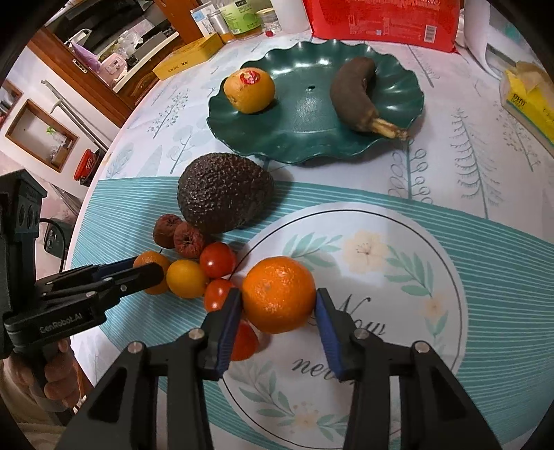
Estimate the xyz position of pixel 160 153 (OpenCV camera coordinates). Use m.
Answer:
(-0.168, -0.121, 0.251)

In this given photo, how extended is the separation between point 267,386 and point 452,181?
0.223 meters

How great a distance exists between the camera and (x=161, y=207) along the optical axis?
214 mm

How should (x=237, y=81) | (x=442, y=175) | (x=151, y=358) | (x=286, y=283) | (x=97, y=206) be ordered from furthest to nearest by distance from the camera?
1. (x=97, y=206)
2. (x=237, y=81)
3. (x=442, y=175)
4. (x=286, y=283)
5. (x=151, y=358)

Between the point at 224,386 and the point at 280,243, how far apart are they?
0.417ft

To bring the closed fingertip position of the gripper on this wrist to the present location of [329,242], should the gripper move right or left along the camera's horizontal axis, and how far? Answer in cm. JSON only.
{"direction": "right", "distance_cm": 3.6}

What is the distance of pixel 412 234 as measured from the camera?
0.132m

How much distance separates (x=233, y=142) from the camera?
0.579ft

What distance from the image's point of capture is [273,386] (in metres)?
0.129

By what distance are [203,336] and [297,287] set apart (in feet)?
0.169

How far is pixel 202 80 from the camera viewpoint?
299 mm

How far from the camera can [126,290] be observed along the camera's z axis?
0.118 m

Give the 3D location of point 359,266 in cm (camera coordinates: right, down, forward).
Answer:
(5.7, 1.9, 13.8)

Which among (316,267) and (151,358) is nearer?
(151,358)

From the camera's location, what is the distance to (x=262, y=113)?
8.04 inches

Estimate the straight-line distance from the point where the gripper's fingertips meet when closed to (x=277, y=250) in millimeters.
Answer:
40

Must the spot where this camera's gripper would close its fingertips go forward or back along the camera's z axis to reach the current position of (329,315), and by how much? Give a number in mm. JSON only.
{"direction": "back", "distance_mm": 42}

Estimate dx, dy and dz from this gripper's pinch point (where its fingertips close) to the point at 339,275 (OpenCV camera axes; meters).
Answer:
(0.041, -0.011, 0.012)

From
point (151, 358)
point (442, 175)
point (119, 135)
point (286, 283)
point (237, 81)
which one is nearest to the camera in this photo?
point (151, 358)

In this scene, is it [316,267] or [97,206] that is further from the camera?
[97,206]

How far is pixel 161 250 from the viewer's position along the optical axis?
0.195 metres

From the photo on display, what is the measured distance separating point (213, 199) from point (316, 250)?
80 mm

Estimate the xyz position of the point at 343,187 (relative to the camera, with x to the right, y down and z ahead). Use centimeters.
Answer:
(5.2, -4.0, 15.8)

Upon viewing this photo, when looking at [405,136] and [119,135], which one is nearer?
[405,136]

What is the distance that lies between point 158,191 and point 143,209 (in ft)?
0.104

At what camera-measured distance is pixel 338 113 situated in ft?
0.479

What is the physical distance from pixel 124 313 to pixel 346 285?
0.242m
